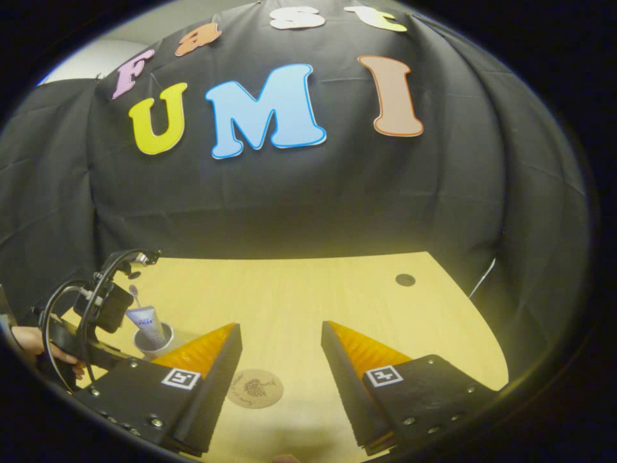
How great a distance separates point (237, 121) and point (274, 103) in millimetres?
125

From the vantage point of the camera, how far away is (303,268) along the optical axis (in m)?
0.566

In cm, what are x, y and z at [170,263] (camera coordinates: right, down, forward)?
(-47.5, 12.5, 59.2)

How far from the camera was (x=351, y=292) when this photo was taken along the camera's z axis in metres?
0.455

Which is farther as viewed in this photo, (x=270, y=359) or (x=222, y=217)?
(x=222, y=217)

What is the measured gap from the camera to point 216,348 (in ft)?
0.316

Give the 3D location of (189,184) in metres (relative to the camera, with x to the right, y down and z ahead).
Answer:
(-0.390, -0.184, 0.590)

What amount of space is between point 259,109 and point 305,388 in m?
0.709

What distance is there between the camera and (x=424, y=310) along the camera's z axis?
1.185ft

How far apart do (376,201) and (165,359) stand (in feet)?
1.854

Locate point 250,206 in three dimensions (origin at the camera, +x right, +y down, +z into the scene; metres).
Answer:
(-0.170, -0.087, 0.595)

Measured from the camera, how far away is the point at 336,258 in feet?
1.985

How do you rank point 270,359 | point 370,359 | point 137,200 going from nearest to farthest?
point 370,359 → point 270,359 → point 137,200

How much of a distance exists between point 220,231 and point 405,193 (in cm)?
59.3

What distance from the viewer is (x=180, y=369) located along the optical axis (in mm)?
65

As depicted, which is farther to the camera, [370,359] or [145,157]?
[145,157]

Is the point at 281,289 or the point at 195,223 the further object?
the point at 195,223

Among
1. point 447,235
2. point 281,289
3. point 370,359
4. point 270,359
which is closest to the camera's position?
point 370,359

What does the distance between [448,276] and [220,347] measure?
22.47 inches

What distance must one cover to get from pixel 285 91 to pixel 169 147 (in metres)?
0.446

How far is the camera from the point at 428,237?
1.867 feet

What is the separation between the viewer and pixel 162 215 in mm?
633

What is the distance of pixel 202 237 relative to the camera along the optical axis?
66.3cm
